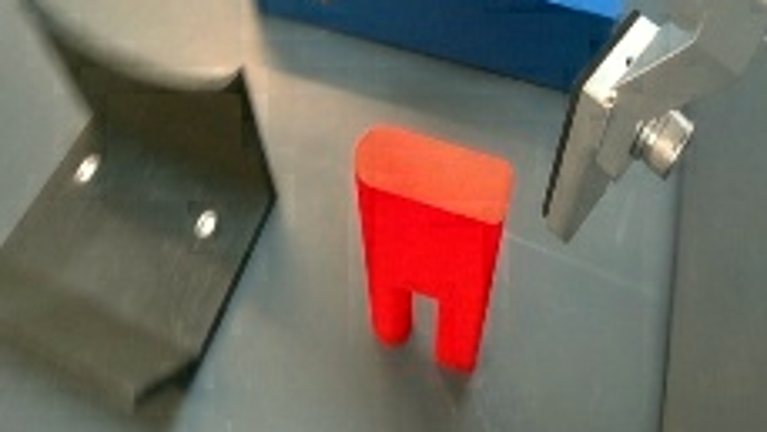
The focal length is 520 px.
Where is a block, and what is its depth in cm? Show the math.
Position in the image: (433, 216)
Edges: (362, 235), (494, 262)
Span in pixels = sqrt((494 - 362)**2 + (262 - 235)**2) = 135 px
Actual span ~ 4.8 cm
Depth = focal length * actual span / span in pixels = 520 * 4.8 / 135 = 18.5 cm
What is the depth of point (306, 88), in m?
0.325
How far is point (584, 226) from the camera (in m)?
0.283
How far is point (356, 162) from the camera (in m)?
0.174
